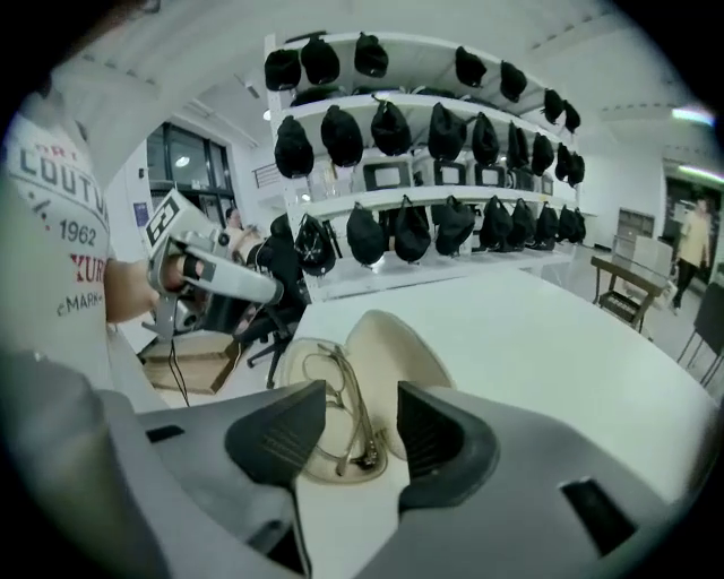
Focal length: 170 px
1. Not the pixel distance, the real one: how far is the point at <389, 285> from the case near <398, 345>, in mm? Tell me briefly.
638 mm or so.
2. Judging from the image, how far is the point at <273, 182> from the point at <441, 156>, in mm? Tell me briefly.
Best guess: 6095 mm.
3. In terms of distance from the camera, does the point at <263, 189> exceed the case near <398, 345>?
yes
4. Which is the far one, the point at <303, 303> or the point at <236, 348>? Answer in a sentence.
The point at <236, 348> lies farther out.
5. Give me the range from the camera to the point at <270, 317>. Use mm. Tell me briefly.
Looks like 961 mm.
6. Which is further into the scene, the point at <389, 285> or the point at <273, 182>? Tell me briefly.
The point at <273, 182>, by depth.
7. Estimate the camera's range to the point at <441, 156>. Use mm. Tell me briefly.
Around 558 mm.
